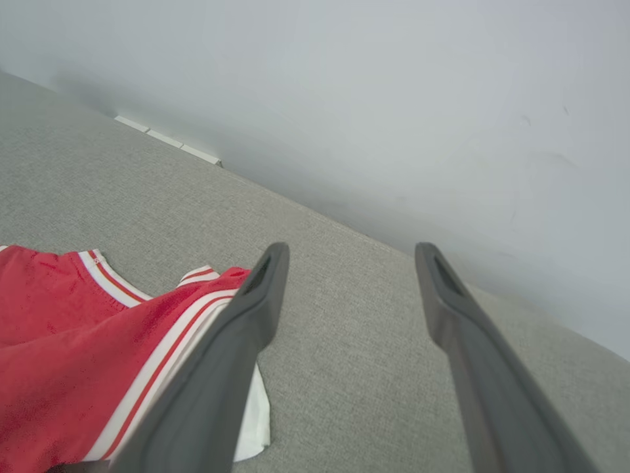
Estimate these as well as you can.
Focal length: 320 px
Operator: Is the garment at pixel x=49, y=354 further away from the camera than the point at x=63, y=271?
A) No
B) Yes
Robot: A
